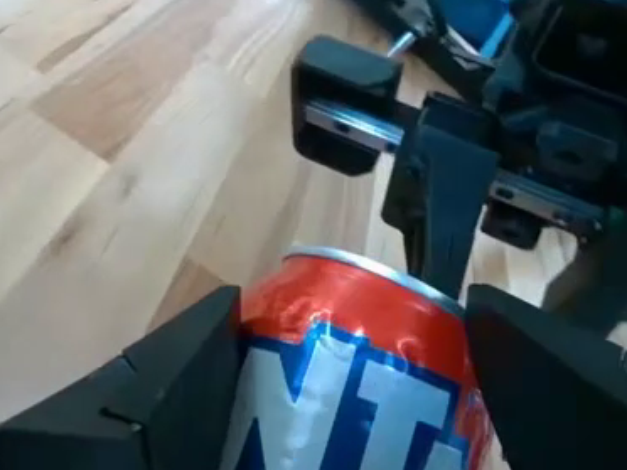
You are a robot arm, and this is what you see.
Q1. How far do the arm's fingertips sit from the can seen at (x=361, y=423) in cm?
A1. 2.4 centimeters

